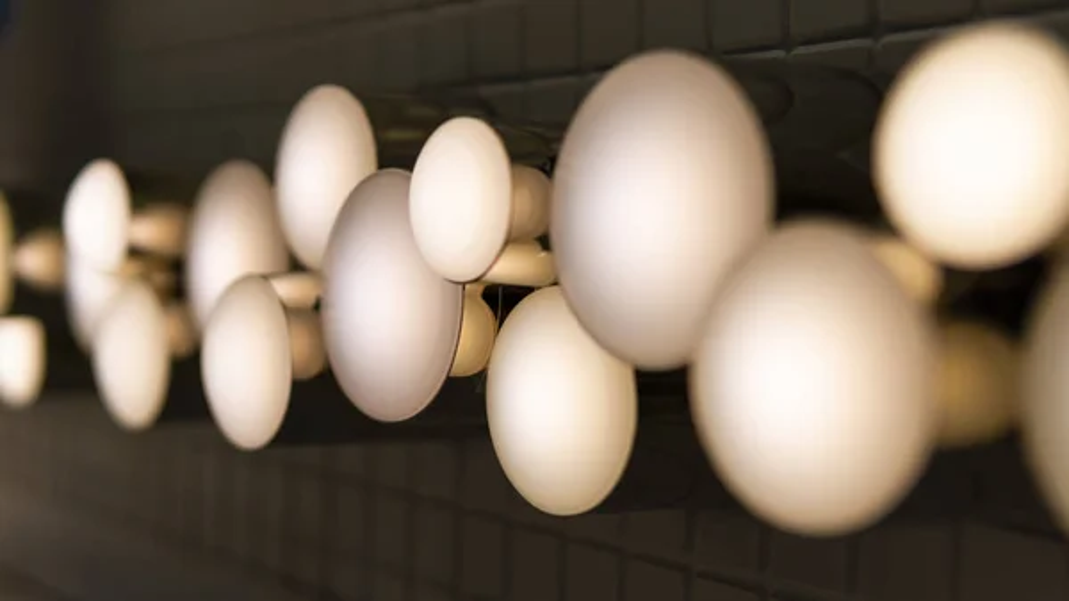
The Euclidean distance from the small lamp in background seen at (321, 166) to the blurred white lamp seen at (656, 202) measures 23.1 in.
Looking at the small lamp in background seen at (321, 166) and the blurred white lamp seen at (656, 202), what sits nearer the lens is the blurred white lamp.
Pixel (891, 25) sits 64.1 in from the camera.
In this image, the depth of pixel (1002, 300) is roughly 46.0 in.
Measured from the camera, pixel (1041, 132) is 43.8 in away.
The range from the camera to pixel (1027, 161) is 43.8 in.
